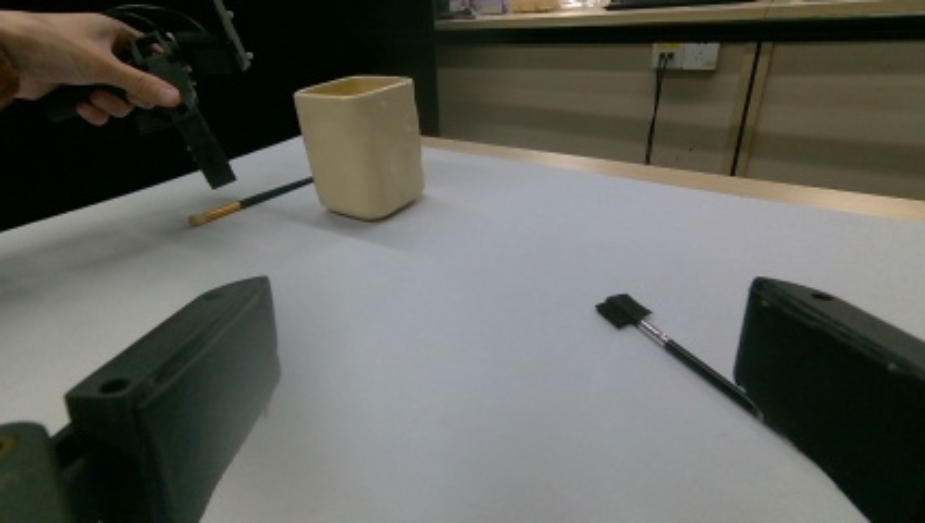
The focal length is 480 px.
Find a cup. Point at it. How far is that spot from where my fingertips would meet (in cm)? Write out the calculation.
Where the fingertips would meet: pixel (499, 288), depth ≈ 11.2 cm
Cup: pixel (358, 110), depth ≈ 36.9 cm
Ahead = object depth − fingertip depth = 36.9 − 11.2 = 25.7 cm
Right of the fingertips ≈ -8.9 cm
Down from the fingertips ≈ -12.4 cm
Total distance = √(ahead² + right² + down²) = √(25.7² + (-8.9)² + (-12.4)²) = 29.9 cm
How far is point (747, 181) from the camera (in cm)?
47.8
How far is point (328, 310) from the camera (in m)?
0.31
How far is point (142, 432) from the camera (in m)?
0.05
